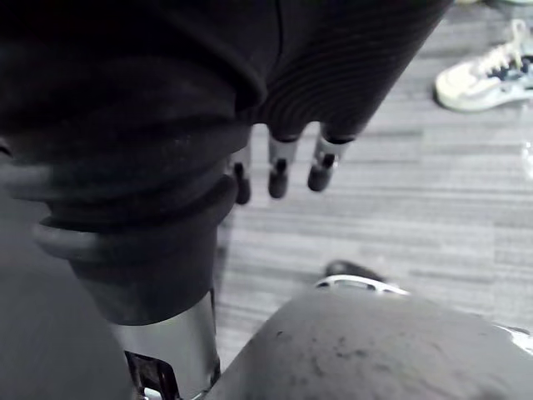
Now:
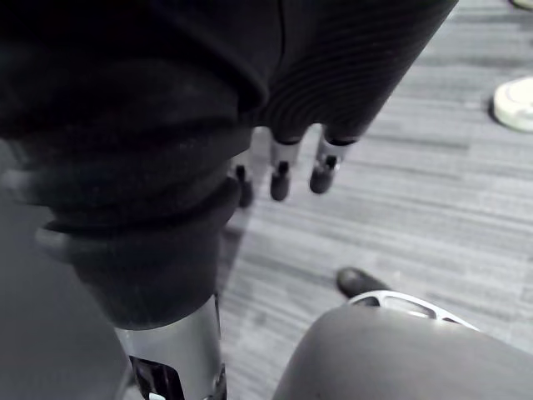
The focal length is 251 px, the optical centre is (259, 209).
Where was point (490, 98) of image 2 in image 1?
[433, 86]
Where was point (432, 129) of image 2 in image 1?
[387, 121]
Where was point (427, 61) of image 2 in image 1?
hidden
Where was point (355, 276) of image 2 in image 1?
[342, 268]
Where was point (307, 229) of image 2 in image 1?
[290, 231]
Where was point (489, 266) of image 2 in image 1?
[460, 236]
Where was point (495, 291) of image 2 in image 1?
[471, 258]
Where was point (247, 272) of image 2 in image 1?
[235, 283]
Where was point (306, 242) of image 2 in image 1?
[291, 244]
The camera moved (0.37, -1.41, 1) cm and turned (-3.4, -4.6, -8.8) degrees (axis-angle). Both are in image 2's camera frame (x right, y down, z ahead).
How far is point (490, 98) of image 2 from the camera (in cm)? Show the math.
In image 1: (433, 86)
Lens distortion: small
Corrected for the turn = (433, 86) rotated by (3.4, 4.6, 8.8) degrees = (491, 91)
Shift in y = 91 - 98 = -7 px, too small to triangulate
Depth ≈ 47.6 cm
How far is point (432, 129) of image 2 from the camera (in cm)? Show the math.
In image 1: (387, 121)
Lens distortion: small
Corrected for the turn = (387, 121) rotated by (3.4, 4.6, 8.8) degrees = (431, 123)
Shift in y = 123 - 129 = -6 px, too small to triangulate
Depth ≈ 50.1 cm
